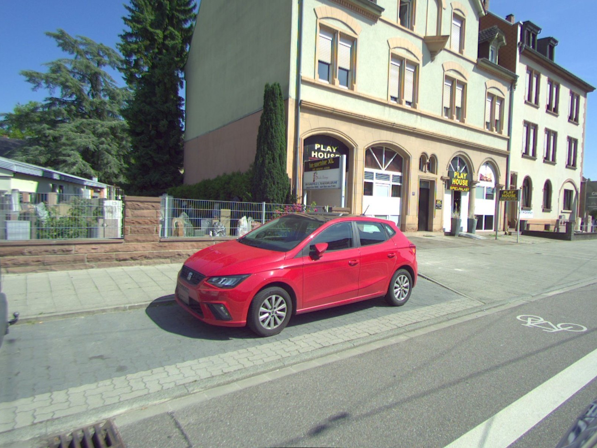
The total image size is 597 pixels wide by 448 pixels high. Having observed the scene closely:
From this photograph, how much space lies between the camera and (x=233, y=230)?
5.57 m

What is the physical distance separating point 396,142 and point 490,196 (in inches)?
338

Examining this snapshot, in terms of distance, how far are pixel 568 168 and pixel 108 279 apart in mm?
31622

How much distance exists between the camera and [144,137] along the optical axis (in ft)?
74.4

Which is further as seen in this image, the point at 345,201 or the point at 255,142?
the point at 345,201

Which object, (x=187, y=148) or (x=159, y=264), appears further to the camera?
(x=187, y=148)

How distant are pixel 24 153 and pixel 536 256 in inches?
2179

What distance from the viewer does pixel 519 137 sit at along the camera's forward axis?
22.9m

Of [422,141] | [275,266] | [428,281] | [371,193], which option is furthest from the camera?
[422,141]

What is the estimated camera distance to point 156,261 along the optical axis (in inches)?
183

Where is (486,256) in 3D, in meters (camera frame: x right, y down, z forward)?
(6.04, 1.01, 11.81)

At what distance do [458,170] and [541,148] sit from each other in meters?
9.88

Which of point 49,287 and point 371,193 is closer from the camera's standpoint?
point 49,287

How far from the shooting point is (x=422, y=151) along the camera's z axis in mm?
17539

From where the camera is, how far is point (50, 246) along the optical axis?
22.2 ft

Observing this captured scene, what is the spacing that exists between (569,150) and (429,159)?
1705cm

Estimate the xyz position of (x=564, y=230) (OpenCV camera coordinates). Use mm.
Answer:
(16196, 405, 22322)

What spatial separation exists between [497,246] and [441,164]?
5268 millimetres

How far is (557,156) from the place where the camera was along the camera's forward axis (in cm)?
2597

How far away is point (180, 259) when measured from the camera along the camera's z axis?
4.44 m

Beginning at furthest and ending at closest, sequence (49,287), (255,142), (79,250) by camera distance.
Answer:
(255,142), (79,250), (49,287)

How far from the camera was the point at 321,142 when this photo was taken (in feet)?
47.5

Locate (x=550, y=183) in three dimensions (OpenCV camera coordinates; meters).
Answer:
(17.75, -2.77, 25.76)
